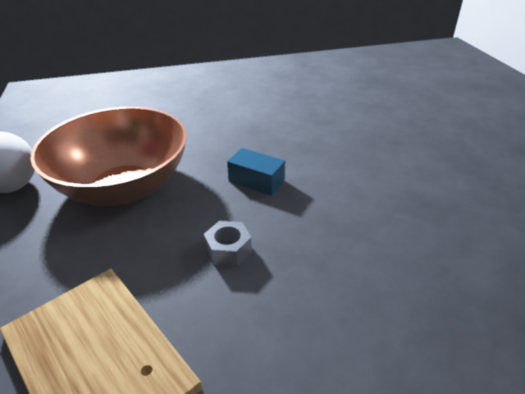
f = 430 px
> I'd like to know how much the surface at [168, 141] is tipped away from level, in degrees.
58
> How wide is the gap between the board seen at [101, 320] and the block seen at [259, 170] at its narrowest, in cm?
17.0
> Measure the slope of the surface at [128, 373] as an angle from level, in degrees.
0
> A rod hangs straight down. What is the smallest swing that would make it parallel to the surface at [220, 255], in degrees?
0
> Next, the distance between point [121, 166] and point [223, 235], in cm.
18.3
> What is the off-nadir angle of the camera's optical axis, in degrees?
51
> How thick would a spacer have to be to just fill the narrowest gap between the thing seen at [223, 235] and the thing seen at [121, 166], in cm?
7.6
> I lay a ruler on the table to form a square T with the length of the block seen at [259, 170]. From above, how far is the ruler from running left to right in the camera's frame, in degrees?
61
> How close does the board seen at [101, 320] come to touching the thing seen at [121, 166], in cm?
7.3
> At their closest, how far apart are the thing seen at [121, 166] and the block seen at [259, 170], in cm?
4.8
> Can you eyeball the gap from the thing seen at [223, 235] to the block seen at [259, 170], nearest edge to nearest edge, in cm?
7.2
